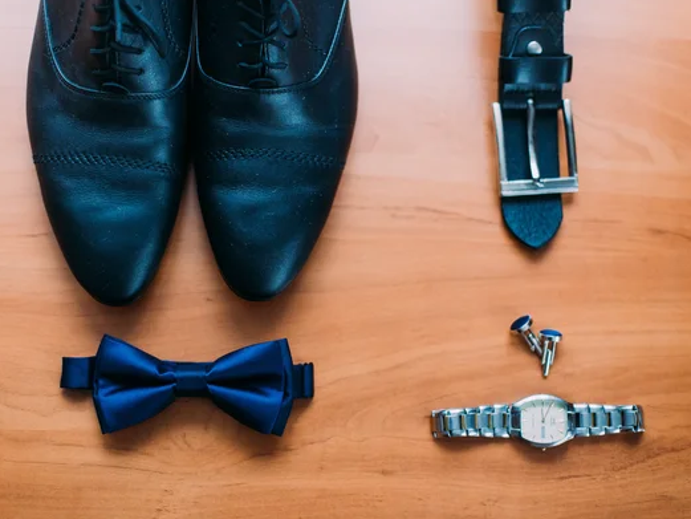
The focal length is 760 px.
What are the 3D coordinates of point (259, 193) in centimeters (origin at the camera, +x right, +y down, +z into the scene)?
(-7, -6, 66)

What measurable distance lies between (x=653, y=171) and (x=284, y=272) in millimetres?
386

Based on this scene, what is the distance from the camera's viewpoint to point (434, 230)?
73 centimetres

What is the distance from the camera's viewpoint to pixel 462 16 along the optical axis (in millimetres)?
756

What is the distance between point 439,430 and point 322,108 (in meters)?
0.31

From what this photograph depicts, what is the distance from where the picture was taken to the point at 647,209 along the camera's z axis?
2.47ft

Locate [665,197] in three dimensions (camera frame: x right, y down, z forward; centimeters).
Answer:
(32, -6, 76)

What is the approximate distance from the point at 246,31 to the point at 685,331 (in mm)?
505

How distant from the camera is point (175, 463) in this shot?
0.67 meters

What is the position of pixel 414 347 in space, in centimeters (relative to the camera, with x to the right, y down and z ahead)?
(6, 8, 71)

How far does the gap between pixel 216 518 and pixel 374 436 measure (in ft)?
0.52

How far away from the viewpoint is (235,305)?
2.27 ft

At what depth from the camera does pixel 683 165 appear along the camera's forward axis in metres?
0.76

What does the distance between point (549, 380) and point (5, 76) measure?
0.58 metres

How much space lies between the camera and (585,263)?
0.74 m

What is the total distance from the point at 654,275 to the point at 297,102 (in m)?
0.39

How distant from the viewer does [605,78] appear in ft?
2.51

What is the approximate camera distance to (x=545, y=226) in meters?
0.73
